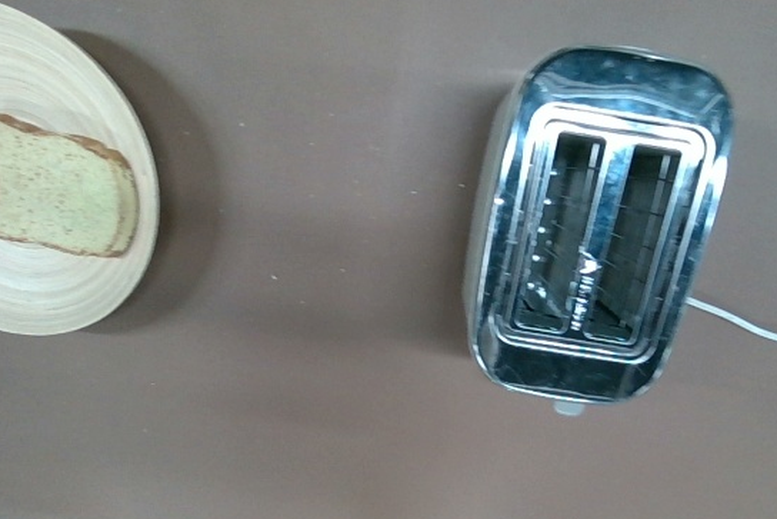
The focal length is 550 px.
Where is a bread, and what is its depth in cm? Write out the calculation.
Position in the image: (63, 189)
Opposite edges: (47, 245), (70, 135)
Size in the image = √((70 - 47)² + (245 - 135)²) = 112 px
True size ≈ 11.5 cm
Distance from the camera = focal length × true size / size in the image = 550 × 11.5 / 112 = 56.5 cm
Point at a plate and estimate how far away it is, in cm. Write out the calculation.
Position in the image: (24, 72)
Opposite edges: (60, 35), (60, 332)
Size in the image = 332 - 35 = 297 px
True size ≈ 28.5 cm
Distance from the camera = focal length × true size / size in the image = 550 × 28.5 / 297 = 52.8 cm
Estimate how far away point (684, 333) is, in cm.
59.3
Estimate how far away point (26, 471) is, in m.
0.664
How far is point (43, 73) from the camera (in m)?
0.512
